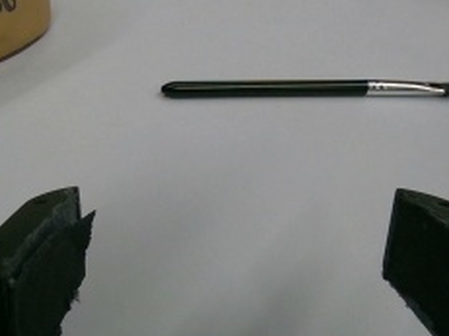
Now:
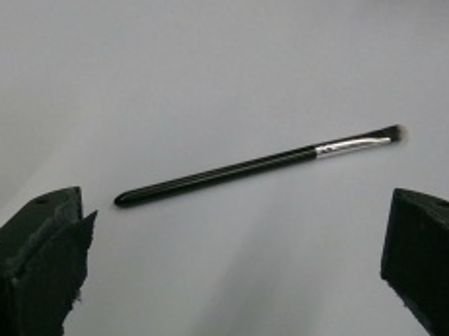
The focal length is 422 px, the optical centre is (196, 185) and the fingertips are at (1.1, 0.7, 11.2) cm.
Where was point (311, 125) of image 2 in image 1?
[367, 63]
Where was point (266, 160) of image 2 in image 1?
[317, 83]
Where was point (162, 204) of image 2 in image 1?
[207, 104]
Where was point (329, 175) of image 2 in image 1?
[376, 115]
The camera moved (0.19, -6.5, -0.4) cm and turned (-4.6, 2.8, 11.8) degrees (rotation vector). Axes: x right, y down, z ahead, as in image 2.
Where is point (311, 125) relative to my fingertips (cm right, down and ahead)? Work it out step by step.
In image 1: (367, 63)
Lens distortion: small
With the camera's turn undone = (367, 63) rotated by (4.6, -2.8, -11.8) degrees = (316, -3)
Disparity in y = -3 - 125 = -128 px
Pixels from centre = -3 - 185 = -188 px
Depth = (focal length * move down - pixels from centre * move ahead) / disparity = (422 * (-6.5) - (-188) * (-0.4)) / (-128) = (-2743 - 75.2) / (-128) = -2818.2 / (-128) = 22.0 cm
Right of the camera = (x - centre x) * depth / focal length = (311 - 196) * 22.0 / 422 = 6.0 cm
Down from the camera = (y - centre y) * depth / focal length = (125 - 185) * 22.0 / 422 = -3.1 cm
From the fingertips = (right, down, depth) - fingertips = (6.0, -3.1, 22.0) - (1.1, 0.7, 11.2) = (4.9, -3.8, 10.8) cm
Between the fingers? no
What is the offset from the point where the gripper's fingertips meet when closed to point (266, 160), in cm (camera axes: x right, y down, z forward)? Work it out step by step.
In image 1: (317, 83)
Lens distortion: small
With the camera's turn undone = (317, 83) rotated by (4.6, -2.8, -11.8) degrees = (271, 27)
Disparity in y = 27 - 160 = -133 px
Pixels from centre = 27 - 185 = -158 px
Depth = (focal length * move down - pixels from centre * move ahead) / disparity = (422 * (-6.5) - (-158) * (-0.4)) / (-133) = (-2743 - 63.2) / (-133) = -2806.2 / (-133) = 21.1 cm
Right of the camera = (x - centre x) * depth / focal length = (266 - 196) * 21.1 / 422 = 3.5 cm
Down from the camera = (y - centre y) * depth / focal length = (160 - 185) * 21.1 / 422 = -1.2 cm
From the fingertips = (right, down, depth) - fingertips = (3.5, -1.2, 21.1) - (1.1, 0.7, 11.2) = (2.4, -1.9, 9.9) cm
Between the fingers? no
